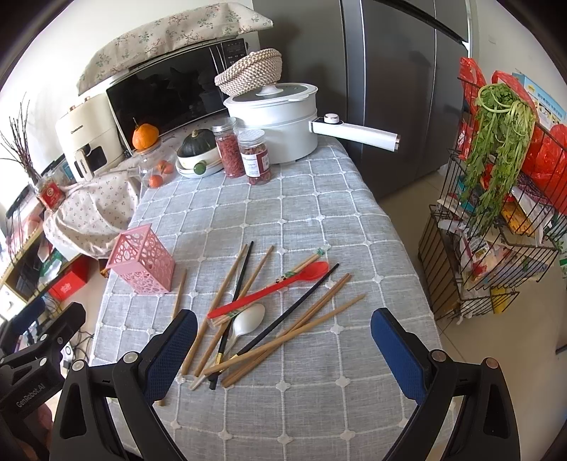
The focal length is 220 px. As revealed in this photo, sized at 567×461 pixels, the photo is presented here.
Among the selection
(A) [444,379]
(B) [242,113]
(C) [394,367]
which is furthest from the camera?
(B) [242,113]

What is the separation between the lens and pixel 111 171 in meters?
0.527

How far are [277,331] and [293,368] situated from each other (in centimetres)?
5.5

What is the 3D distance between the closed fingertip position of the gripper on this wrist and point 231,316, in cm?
17.2

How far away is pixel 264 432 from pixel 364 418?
4.64 inches

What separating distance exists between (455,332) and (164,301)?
0.765 m

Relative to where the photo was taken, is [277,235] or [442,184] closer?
[277,235]

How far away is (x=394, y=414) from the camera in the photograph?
0.178 m

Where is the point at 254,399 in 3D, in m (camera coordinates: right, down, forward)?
(-0.036, 0.181, 0.217)

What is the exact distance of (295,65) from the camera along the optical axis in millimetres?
565

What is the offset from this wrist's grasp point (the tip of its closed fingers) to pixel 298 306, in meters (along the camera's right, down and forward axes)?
(0.018, 0.043, 0.164)

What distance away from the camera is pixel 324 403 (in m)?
0.203

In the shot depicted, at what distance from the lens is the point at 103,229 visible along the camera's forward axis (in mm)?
587

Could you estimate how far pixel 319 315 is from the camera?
28.2 centimetres

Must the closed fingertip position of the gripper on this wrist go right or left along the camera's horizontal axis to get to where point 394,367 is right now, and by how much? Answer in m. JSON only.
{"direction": "right", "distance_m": 0.046}

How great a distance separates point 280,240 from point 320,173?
0.692 ft

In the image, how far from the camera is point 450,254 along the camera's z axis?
0.414m

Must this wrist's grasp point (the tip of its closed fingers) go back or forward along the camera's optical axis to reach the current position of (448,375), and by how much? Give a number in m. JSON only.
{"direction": "back", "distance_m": 0.079}

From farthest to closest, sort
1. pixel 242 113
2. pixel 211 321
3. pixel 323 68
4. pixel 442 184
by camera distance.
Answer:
pixel 442 184 → pixel 323 68 → pixel 242 113 → pixel 211 321

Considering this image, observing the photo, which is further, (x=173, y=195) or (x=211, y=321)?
(x=173, y=195)

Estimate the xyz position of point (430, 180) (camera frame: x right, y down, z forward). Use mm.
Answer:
(753, -357, 906)

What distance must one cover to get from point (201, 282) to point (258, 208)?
186mm

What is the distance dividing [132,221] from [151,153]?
0.197 meters

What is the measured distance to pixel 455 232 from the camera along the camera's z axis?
15.52 inches

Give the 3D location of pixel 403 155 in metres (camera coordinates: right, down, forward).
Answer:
(0.450, -0.357, 0.687)

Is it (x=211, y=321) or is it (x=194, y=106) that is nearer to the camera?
(x=211, y=321)

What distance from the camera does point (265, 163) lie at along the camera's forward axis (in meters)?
0.444
